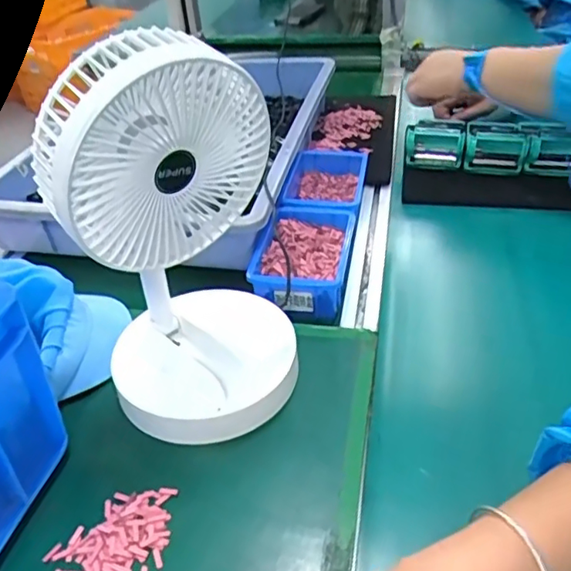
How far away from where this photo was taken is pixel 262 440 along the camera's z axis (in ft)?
1.48

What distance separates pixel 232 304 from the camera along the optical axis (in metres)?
0.54

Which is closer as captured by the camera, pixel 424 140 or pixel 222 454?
pixel 222 454

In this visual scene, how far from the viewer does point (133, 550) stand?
38.2 cm

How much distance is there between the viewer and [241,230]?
1.957ft

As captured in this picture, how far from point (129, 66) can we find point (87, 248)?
11.6 centimetres

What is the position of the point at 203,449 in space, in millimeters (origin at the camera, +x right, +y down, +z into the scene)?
(-64, 128, 447)

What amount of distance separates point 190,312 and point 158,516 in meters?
0.19

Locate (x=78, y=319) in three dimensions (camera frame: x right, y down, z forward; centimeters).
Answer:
(-18.8, 3.0, 52.2)

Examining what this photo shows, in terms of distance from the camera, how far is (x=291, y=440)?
0.45 m

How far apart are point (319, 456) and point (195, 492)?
0.10 m

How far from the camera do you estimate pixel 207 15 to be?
2608 millimetres

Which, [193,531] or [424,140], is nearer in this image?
[193,531]

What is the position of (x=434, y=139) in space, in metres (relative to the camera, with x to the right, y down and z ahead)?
(0.199, -0.195, 0.768)

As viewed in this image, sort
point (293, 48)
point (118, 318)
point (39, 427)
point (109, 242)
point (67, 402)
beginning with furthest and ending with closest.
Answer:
point (293, 48) → point (118, 318) → point (67, 402) → point (39, 427) → point (109, 242)

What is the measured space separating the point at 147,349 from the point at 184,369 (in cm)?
3.8

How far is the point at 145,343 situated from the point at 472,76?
0.51 m

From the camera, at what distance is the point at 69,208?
34.5 cm

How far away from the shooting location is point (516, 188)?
2.509 ft

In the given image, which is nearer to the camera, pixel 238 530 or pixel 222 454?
pixel 238 530

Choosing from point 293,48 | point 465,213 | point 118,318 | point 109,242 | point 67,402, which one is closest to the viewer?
point 109,242

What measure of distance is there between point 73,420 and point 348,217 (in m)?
0.36

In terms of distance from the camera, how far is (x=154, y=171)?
37.5 cm
